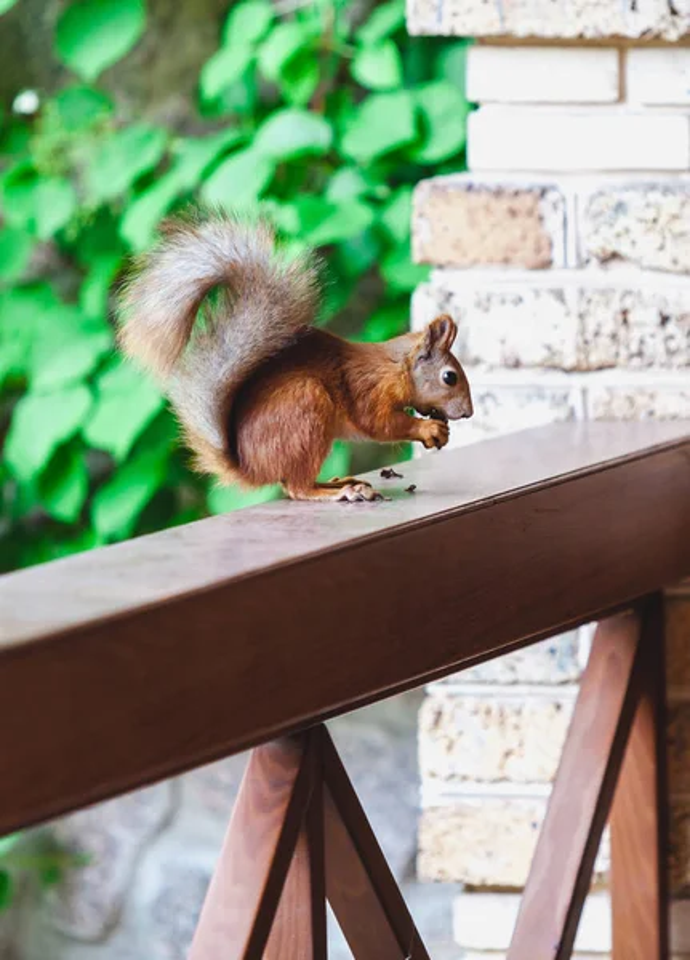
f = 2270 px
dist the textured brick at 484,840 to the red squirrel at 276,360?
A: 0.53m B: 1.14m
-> A
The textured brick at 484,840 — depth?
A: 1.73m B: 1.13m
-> A
